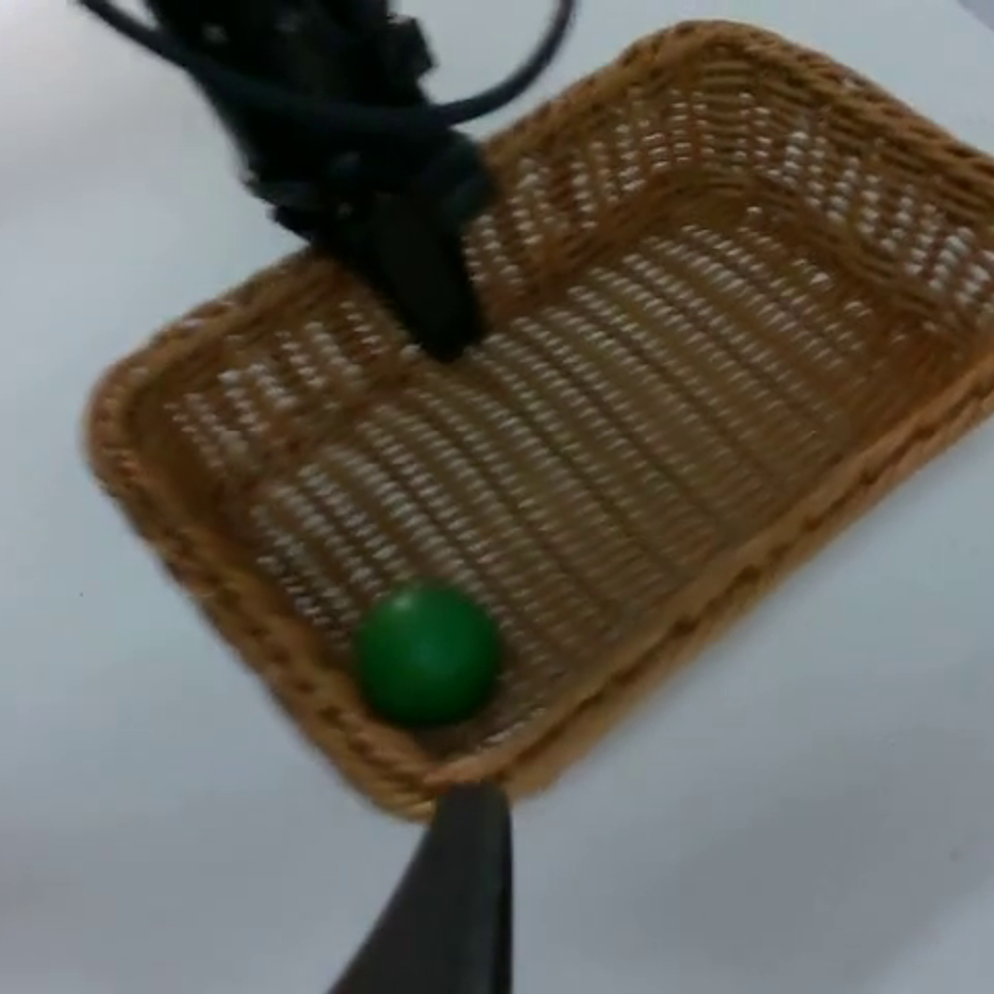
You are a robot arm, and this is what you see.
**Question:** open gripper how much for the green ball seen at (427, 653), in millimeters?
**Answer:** About 55 millimeters.

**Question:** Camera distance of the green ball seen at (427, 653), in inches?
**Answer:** About 18 inches.

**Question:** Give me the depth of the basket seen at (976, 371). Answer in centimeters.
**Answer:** About 43 centimeters.

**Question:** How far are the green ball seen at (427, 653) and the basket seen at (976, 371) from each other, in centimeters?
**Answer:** About 21 centimeters.

